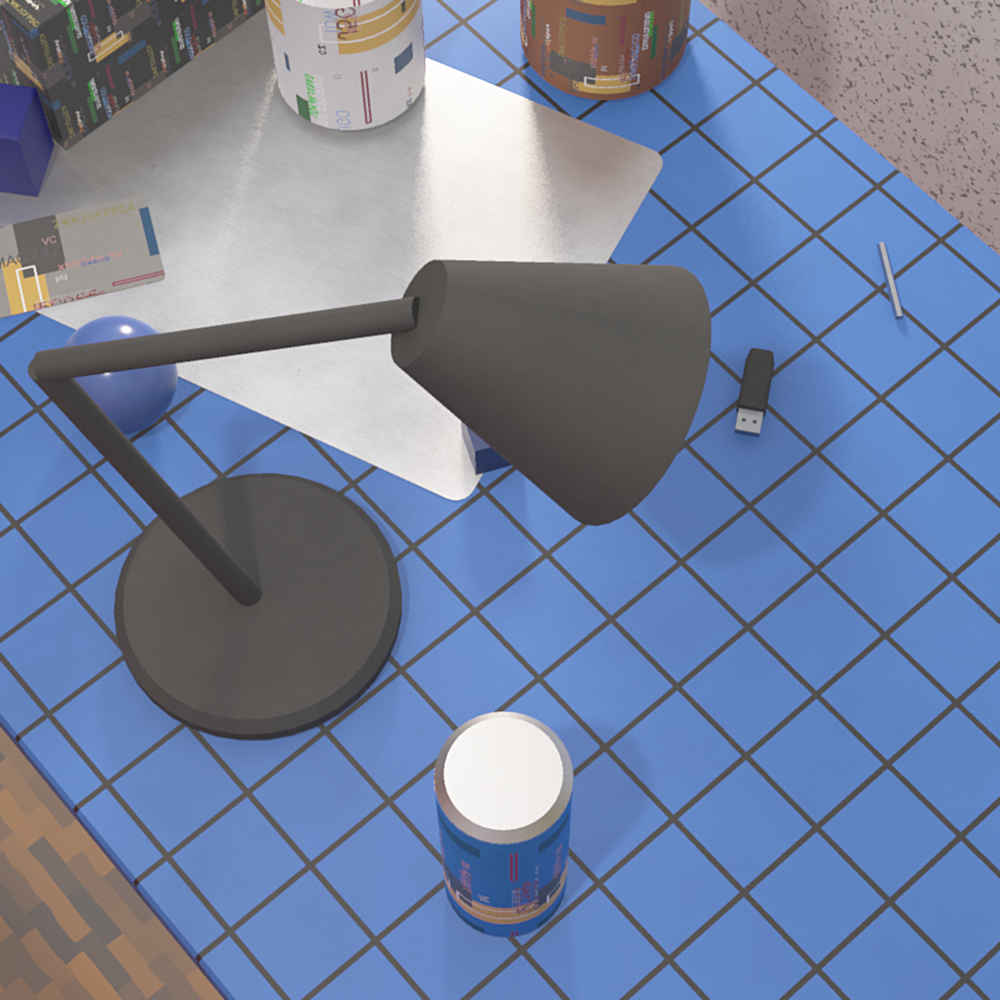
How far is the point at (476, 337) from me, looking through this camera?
73.7 cm
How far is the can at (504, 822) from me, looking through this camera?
80.4 cm
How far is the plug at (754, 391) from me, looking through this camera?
103.2 cm
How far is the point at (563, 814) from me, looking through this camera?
81.3 cm
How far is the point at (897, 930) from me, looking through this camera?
92.0 cm
